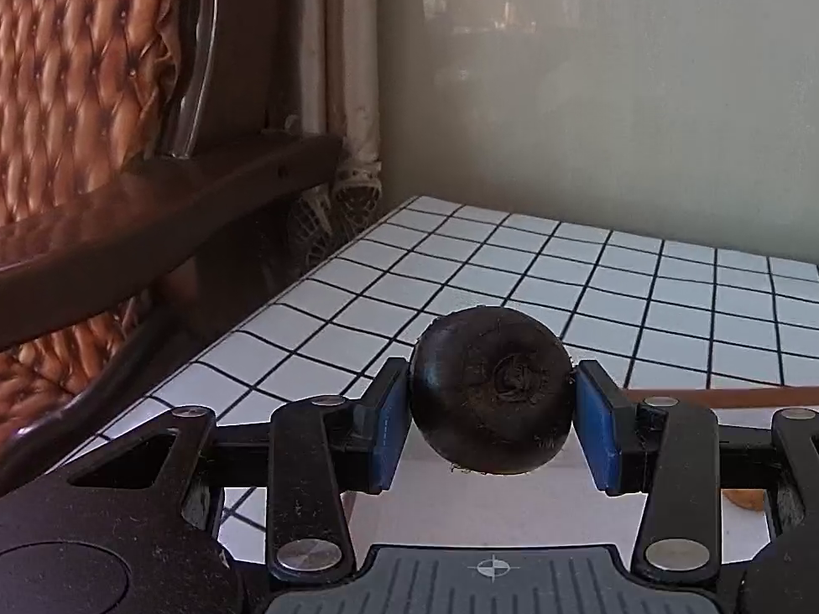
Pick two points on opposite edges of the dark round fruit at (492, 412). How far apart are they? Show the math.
Physical span ≈ 3.8 cm
Edge pixels: (492, 307), (492, 472)
Span in the image = 472 - 307 = 165 px
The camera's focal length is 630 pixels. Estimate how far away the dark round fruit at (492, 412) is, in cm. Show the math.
Depth = focal length · physical span / span in the image = 630 · 3.8 / 165 = 14.5 cm
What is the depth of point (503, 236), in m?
0.531
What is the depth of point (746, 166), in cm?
53.3
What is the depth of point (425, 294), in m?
0.436
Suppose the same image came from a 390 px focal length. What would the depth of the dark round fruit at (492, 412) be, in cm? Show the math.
Depth = focal length · physical span / span in the image = 390 · 3.8 / 165 = 9.0 cm
